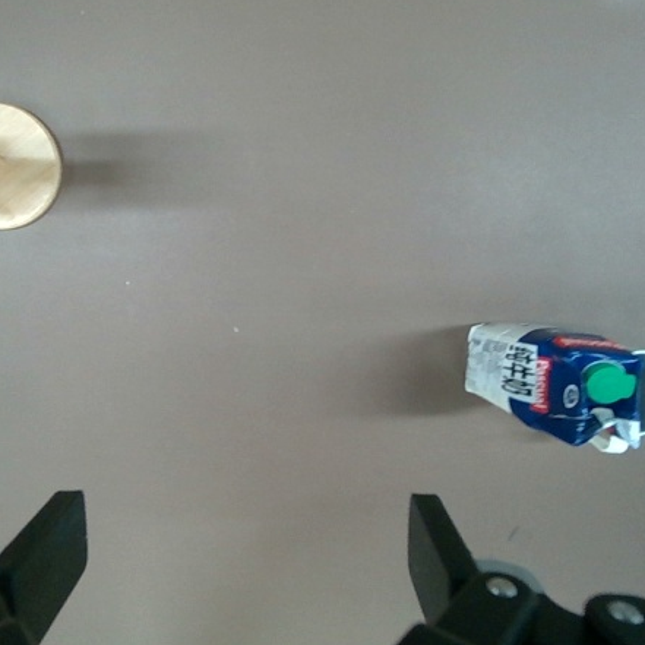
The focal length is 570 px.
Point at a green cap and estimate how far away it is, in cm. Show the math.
Pixel: (607, 381)
Edge pixels: (587, 387), (633, 375)
Apparent size = √((633 − 587)² + (387 − 375)²) = 48 px
Real size ≈ 3.5 cm
Distance = focal length × real size / apparent size = 570 × 3.5 / 48 = 41.6 cm
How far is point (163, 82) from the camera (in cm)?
57.1
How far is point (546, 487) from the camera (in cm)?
63.7
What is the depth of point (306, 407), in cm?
61.6
